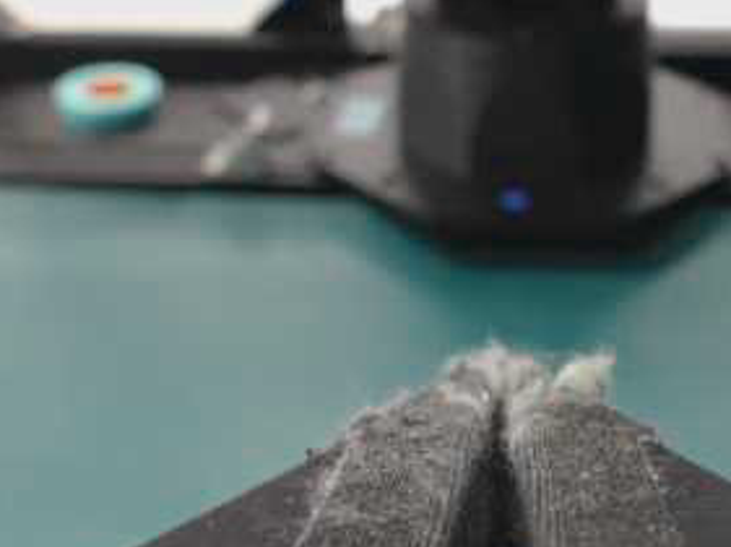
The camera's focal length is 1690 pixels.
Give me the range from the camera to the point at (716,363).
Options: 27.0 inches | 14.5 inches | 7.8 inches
27.0 inches
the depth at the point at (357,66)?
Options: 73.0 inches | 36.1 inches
36.1 inches
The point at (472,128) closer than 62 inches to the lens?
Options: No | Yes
Yes
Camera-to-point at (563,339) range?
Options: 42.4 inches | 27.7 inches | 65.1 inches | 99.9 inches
27.7 inches
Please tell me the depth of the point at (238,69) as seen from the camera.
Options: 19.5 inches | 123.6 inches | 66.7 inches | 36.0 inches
36.0 inches
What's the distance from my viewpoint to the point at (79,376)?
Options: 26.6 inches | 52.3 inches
26.6 inches
